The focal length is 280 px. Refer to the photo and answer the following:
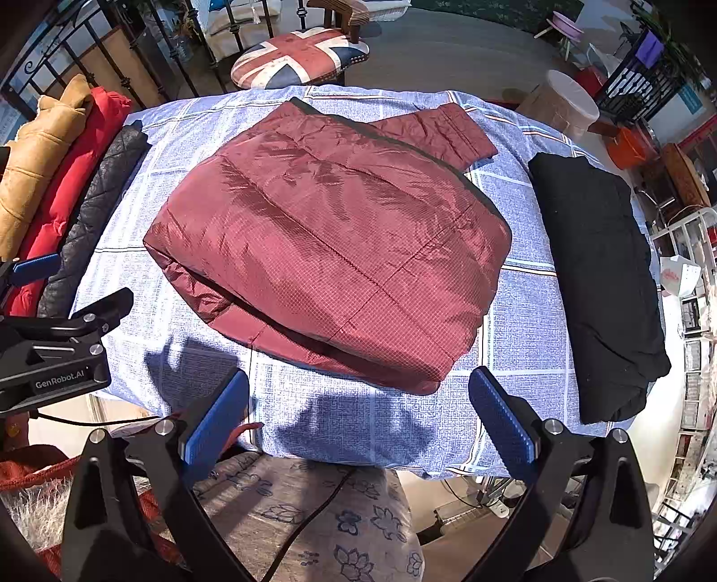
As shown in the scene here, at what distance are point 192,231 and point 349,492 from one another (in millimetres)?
324

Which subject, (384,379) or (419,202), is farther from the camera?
(384,379)

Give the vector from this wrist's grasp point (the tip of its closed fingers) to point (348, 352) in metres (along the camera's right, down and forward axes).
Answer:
(-0.007, 0.004, 0.048)

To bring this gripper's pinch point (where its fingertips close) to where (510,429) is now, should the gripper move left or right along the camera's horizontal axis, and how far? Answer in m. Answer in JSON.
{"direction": "right", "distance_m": 0.049}

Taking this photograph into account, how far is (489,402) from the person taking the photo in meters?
0.09

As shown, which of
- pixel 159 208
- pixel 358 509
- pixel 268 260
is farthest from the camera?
pixel 159 208

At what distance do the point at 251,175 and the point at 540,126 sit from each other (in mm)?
584

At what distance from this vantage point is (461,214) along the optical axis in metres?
0.21

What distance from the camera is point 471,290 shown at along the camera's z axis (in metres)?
0.18

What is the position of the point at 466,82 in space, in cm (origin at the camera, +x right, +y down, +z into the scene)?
(59.0, -112.3, 109.1)

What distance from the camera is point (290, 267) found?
18.1 centimetres

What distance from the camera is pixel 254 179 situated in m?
0.24

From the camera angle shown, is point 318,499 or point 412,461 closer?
point 318,499

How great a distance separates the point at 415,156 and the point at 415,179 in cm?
3.8

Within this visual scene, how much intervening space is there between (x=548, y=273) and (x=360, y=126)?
357 millimetres

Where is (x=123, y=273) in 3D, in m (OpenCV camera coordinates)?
(-0.403, -0.028, 0.347)

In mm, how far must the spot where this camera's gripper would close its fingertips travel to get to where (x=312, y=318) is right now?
60

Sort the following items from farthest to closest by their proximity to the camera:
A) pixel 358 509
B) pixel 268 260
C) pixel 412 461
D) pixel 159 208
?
1. pixel 159 208
2. pixel 412 461
3. pixel 358 509
4. pixel 268 260

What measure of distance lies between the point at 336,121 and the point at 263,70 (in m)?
0.43

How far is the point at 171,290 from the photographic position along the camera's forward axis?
34.5cm

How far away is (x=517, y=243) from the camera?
1.221 feet

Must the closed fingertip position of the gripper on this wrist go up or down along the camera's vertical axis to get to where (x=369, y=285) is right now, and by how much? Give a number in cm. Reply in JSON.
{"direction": "up", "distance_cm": 3.9}

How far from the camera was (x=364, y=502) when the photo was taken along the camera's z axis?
250 mm

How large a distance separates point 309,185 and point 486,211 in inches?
6.48

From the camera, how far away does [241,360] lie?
0.33 m

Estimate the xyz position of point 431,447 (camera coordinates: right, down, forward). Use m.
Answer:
(0.095, 0.202, 0.303)

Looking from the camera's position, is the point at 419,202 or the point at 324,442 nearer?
the point at 419,202
